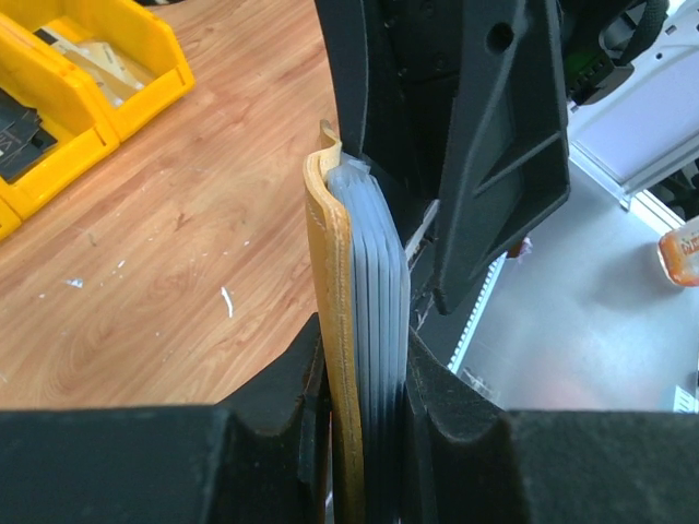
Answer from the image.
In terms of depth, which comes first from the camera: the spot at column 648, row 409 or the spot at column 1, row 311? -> The spot at column 1, row 311 is the nearer one.
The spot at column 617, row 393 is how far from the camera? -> About 63.4 centimetres from the camera.
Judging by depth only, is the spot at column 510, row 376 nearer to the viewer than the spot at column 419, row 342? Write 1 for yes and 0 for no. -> 0
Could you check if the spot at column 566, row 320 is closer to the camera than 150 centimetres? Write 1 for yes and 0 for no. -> 1
